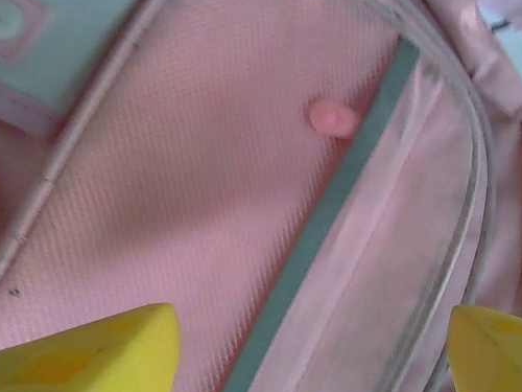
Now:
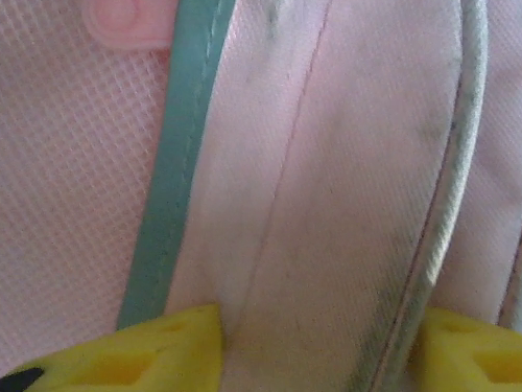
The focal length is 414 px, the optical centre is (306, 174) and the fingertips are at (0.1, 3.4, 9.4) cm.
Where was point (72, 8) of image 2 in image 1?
[304, 112]
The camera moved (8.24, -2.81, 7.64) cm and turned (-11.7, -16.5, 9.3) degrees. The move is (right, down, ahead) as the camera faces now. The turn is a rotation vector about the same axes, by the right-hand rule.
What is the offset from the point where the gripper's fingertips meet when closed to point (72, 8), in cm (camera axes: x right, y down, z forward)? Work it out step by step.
Same point in image 1: (304, 112)
Lens distortion: small
With the camera's turn undone = (304, 112) rotated by (11.7, 16.5, -9.3) degrees = (411, 8)
Parallax in x = 411 - 72 = 339 px
Pixels from centre = 411 - 306 = 105 px
Depth = (focal length * move right - pixels from centre * move ahead) / parallax = (414 * 8.24 - 105 * 7.64) / 339 = (3411.36 - 802.2) / 339 = 2609.16 / 339 = 7.7 cm
Right of the camera = (x - centre x) * depth / focal length = (72 - 306) * 7.7 / 414 = -4.4 cm
Down from the camera = (y - centre y) * depth / focal length = (8 - 174) * 7.7 / 414 = -3.1 cm
From the fingertips = (right, down, depth) - fingertips = (-4.4, -3.1, 7.7) - (0.1, 3.4, 9.4) = (-4.5, -6.5, -1.7) cm
Would closing now pinch that exact spot? no
